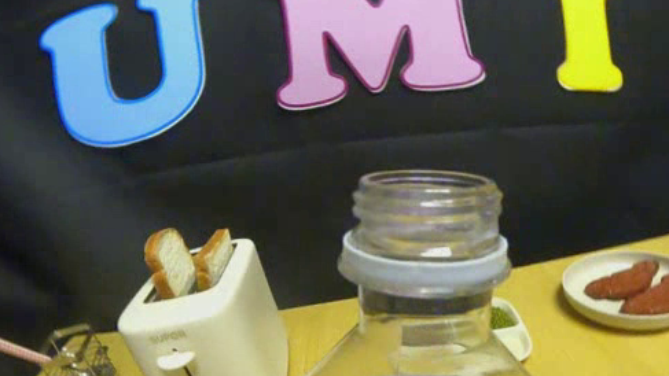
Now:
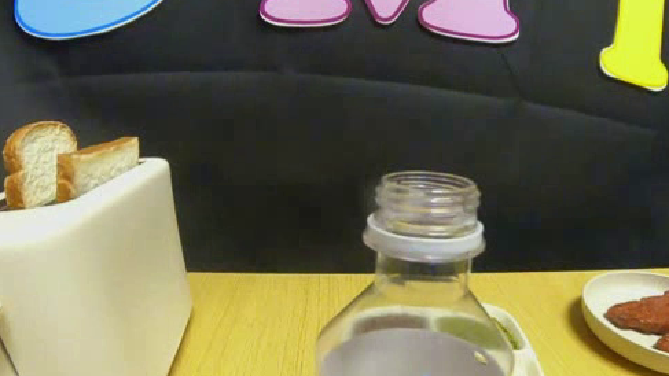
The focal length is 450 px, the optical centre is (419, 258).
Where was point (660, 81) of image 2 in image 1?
[615, 82]
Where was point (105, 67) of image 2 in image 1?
[164, 164]
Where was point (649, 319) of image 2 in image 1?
[617, 289]
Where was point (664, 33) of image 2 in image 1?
[611, 38]
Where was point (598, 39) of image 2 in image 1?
[553, 58]
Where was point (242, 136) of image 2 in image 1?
[290, 200]
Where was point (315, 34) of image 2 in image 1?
[325, 111]
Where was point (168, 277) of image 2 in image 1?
[274, 319]
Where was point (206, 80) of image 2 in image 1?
[251, 162]
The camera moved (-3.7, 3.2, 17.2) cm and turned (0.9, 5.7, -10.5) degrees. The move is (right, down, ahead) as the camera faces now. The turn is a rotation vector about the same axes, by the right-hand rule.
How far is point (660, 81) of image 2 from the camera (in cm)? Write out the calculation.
Match in image 1: (615, 82)
Lens distortion: too large to triangulate
Estimated depth ~ 65.1 cm
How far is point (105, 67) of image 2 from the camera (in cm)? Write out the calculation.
Match in image 1: (164, 164)
Lens distortion: too large to triangulate
Estimated depth ~ 39.9 cm
